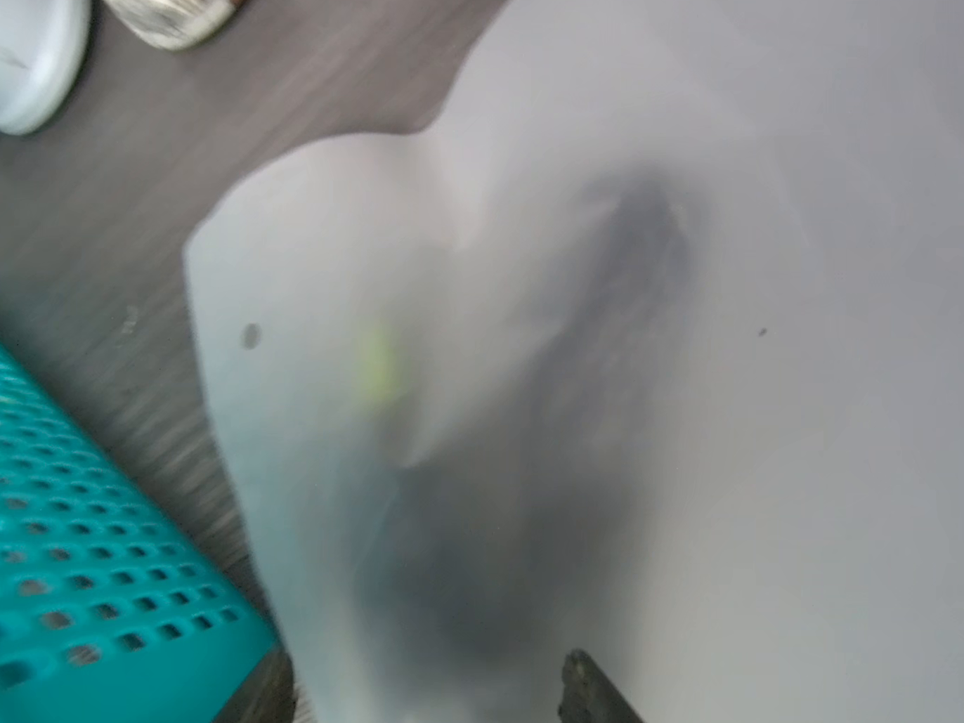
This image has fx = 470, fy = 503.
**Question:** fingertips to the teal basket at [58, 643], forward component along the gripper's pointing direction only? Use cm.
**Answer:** about 1.2cm

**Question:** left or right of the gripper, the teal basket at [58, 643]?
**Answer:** left

